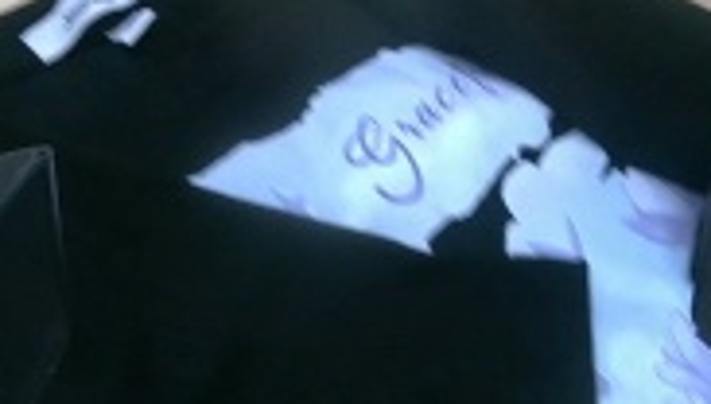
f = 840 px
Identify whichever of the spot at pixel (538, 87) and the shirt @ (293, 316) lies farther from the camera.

the spot at pixel (538, 87)

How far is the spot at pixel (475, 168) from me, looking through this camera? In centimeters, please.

25.5 cm

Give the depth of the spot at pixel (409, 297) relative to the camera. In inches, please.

8.7 in

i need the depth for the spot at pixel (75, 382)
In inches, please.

7.4 in

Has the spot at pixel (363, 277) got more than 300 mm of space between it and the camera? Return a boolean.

false

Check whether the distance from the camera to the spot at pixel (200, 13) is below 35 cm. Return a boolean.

true

